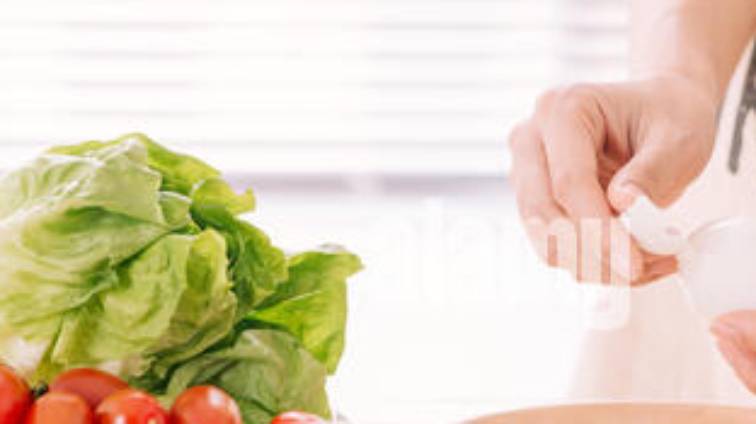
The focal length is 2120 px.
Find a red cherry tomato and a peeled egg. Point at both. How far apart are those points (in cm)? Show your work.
Red cherry tomato: pixel (88, 384), depth ≈ 73.2 cm
Peeled egg: pixel (735, 260), depth ≈ 78.1 cm
Gap across the image ≈ 23.2 cm
Depth gap = 78.1 - 73.2 = 4.9 cm
Distance = √(gap across the image² + depth gap²) = √(23.2² + 4.9²) = 23.7 cm
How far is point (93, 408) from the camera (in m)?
0.726
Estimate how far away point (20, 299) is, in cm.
74.3
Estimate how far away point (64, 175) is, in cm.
76.1
